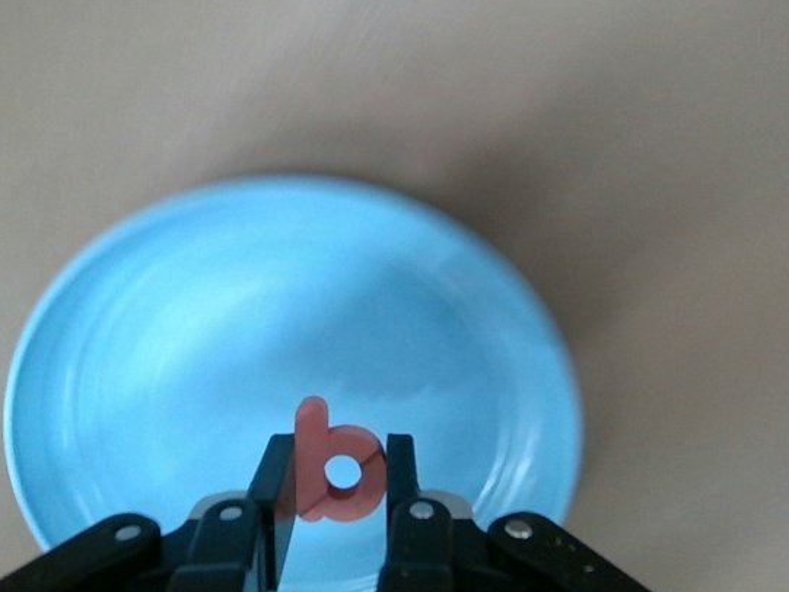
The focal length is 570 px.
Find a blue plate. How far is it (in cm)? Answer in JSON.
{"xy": [251, 296], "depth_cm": 19.7}
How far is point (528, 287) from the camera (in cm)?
20.3
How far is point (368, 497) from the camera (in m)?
0.149
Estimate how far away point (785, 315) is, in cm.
20.7
